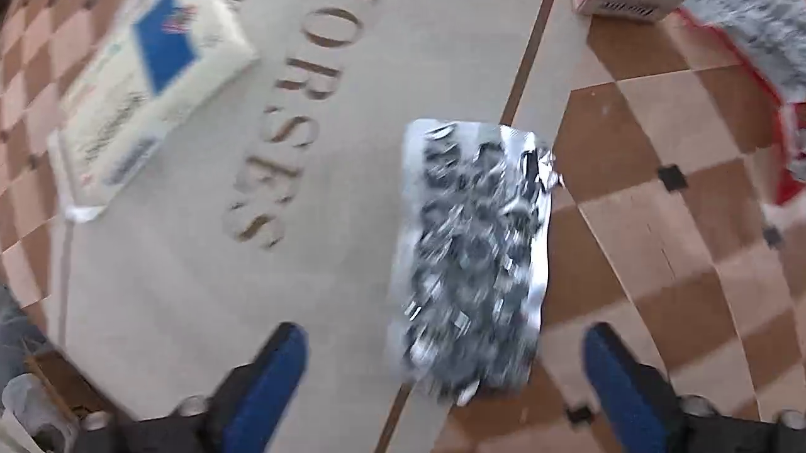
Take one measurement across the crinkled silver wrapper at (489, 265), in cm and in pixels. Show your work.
True size ≈ 5.6 cm
Edges: (395, 257), (547, 270)
Size in the image = √((547 - 395)² + (270 - 257)²) = 153 px
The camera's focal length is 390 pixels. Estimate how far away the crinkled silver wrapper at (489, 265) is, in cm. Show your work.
Distance from the camera = focal length × true size / size in the image = 390 × 5.6 / 153 = 14.3 cm
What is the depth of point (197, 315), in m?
0.137
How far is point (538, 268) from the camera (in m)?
0.138
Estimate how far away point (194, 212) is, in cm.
13.9
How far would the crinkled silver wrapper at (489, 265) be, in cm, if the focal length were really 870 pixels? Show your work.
Distance from the camera = focal length × true size / size in the image = 870 × 5.6 / 153 = 31.8 cm
